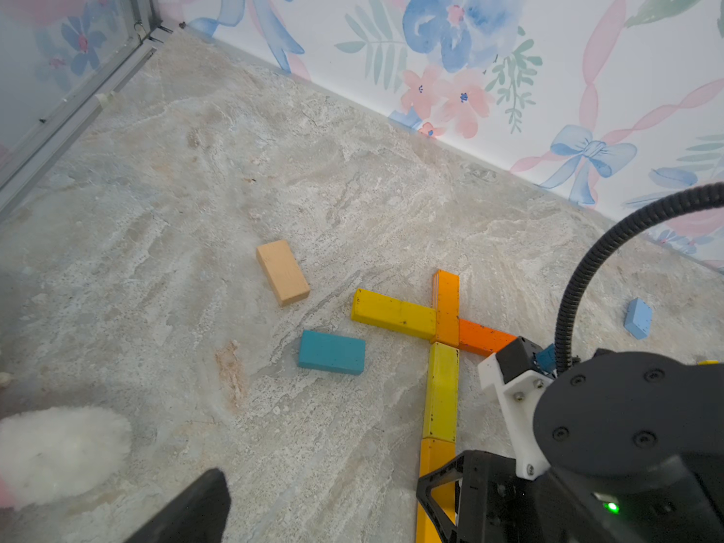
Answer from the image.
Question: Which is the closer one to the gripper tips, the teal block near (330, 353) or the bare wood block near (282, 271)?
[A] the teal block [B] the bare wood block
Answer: [A] the teal block

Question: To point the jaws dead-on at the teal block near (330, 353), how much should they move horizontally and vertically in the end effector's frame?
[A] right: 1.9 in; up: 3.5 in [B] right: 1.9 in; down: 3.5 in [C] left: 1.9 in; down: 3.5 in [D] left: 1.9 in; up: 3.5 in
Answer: [C] left: 1.9 in; down: 3.5 in

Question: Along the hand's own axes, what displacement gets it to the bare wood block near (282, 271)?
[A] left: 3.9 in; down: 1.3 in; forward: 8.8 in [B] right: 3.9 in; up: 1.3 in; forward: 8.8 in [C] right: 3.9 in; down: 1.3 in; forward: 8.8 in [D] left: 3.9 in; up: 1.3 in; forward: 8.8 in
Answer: [A] left: 3.9 in; down: 1.3 in; forward: 8.8 in

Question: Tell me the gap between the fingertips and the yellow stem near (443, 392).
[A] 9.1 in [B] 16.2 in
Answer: [A] 9.1 in

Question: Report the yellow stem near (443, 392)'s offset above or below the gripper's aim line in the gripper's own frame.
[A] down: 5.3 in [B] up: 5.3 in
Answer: [A] down: 5.3 in

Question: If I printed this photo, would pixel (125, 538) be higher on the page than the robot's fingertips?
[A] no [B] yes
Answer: [A] no

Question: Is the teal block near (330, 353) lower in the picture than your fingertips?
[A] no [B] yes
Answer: [A] no

